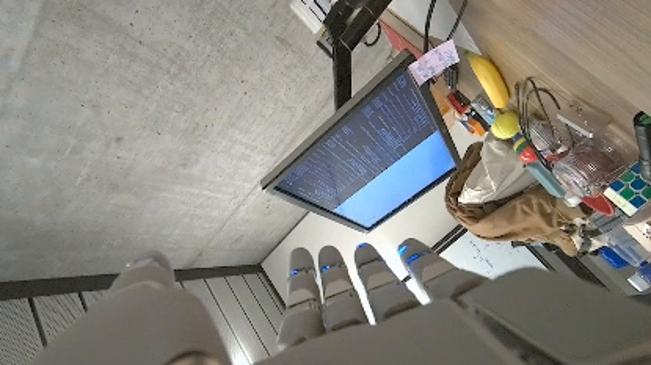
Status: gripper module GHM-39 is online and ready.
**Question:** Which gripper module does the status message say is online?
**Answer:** GHM-39

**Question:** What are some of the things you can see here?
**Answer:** monitor, banana, brown bag, puzzle cube, cables, robot fingers

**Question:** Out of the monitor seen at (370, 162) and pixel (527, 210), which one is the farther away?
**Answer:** Pixel (527, 210) is further.

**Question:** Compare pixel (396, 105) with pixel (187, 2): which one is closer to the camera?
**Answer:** Pixel (396, 105) sits closer.

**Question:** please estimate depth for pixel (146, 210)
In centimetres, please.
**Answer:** Its depth is about 144.8 centimeters.

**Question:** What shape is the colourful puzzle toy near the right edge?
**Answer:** It is a cube with a grid of coloured squares on its faces.

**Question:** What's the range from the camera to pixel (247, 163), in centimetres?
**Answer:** 169.6 centimeters from the camera.

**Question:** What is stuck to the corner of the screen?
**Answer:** a pinkish paper note

